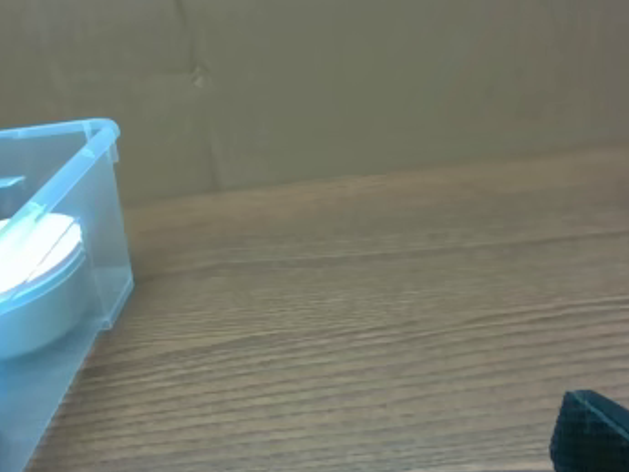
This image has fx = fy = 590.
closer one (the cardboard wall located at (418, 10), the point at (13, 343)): the point at (13, 343)
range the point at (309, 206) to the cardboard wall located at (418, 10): 8.4 in
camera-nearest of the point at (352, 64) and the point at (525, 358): the point at (525, 358)
